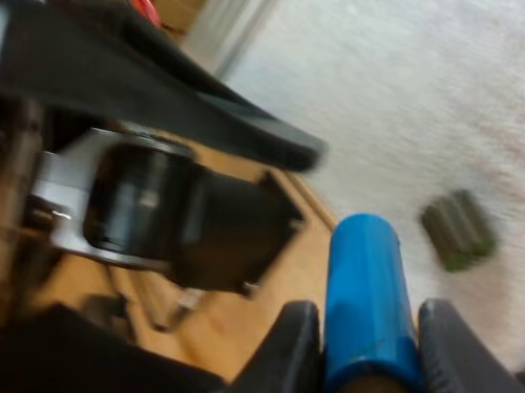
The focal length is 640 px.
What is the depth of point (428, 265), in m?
0.45
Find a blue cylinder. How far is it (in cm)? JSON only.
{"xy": [369, 331], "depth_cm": 10.1}
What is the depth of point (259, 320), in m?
0.54
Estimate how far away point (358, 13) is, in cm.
55.6
